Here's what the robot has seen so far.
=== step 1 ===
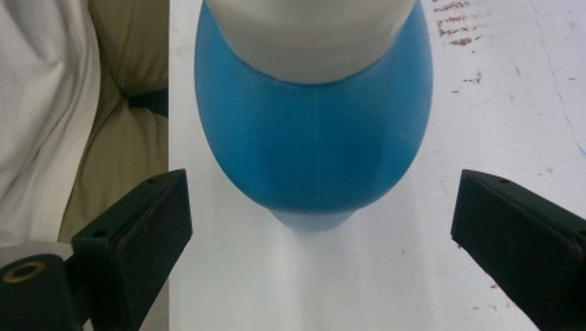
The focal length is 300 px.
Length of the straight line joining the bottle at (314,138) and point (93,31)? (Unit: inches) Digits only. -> 17.1
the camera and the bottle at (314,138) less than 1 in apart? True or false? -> False.
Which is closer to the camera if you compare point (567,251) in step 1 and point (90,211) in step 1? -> point (567,251) in step 1
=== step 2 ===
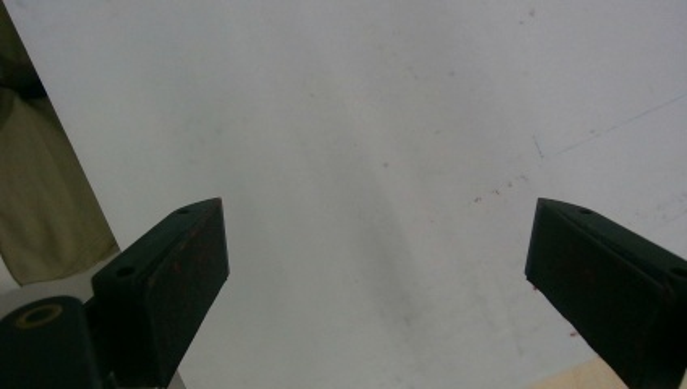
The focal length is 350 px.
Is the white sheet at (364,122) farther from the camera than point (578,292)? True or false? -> True.
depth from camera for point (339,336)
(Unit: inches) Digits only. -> 8.3
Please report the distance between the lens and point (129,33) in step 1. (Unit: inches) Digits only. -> 15.2
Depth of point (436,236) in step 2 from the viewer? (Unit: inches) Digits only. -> 8.2
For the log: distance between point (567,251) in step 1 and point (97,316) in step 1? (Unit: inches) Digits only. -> 3.8
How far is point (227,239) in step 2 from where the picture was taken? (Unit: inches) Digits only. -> 8.2
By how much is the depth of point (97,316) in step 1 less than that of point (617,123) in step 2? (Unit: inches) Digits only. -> 5.5
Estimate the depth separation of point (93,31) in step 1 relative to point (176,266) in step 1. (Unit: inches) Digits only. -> 6.1
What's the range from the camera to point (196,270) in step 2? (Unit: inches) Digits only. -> 3.2
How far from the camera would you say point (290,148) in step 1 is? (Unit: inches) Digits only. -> 2.1
